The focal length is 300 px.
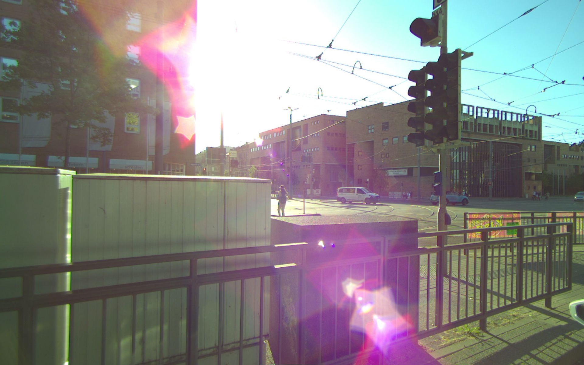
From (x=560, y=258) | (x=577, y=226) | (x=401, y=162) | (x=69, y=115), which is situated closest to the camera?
(x=560, y=258)

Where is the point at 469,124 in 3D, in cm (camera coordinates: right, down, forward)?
(4017, -1329, 6878)

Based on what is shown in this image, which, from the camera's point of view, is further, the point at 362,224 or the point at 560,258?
the point at 362,224

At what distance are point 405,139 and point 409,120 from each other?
1.04 feet

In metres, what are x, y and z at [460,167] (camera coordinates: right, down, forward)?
(36.27, -3.68, 65.11)

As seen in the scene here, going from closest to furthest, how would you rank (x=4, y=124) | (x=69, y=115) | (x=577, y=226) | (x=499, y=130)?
1. (x=577, y=226)
2. (x=69, y=115)
3. (x=4, y=124)
4. (x=499, y=130)

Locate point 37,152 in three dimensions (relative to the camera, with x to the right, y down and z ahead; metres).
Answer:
(-18.99, -2.30, 22.18)

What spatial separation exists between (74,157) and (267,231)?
20.6 metres

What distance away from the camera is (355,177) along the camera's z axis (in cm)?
7486

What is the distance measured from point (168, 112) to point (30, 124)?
316 inches

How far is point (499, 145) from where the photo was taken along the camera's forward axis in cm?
6648

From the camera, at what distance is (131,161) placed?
25.0m

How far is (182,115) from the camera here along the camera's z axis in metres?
27.1

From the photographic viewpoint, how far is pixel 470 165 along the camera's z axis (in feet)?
214

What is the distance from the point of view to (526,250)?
24.1 ft

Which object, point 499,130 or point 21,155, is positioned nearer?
point 21,155

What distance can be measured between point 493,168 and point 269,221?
6927 centimetres

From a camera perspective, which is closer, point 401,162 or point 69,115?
point 69,115

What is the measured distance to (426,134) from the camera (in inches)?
196

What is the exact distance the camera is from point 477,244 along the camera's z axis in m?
8.38

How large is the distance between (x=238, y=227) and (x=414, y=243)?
6.28m

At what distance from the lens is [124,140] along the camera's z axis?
25.0 meters

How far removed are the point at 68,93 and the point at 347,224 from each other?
42.1ft
